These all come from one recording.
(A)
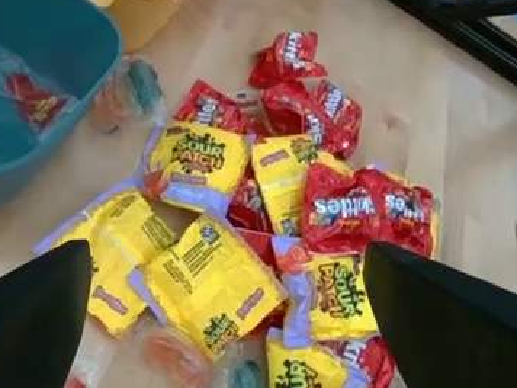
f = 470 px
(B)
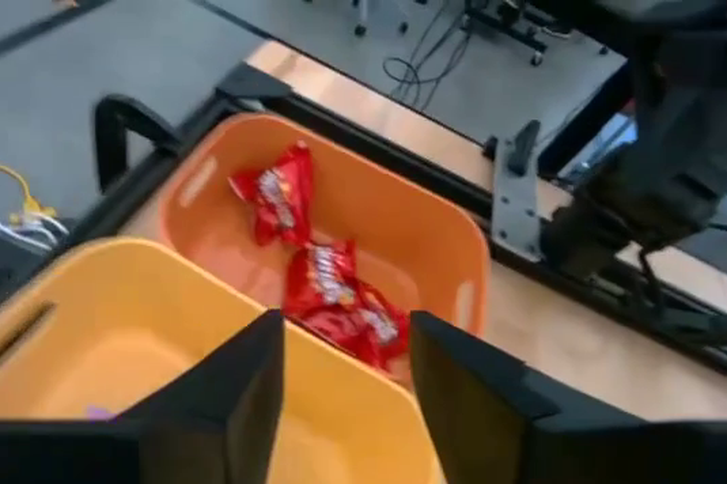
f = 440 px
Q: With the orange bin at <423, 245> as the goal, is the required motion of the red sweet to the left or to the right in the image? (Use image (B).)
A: right
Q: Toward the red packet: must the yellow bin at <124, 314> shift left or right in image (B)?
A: right
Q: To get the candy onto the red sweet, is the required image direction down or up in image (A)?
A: up
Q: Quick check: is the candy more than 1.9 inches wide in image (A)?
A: Yes
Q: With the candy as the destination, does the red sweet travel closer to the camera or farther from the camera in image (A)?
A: closer
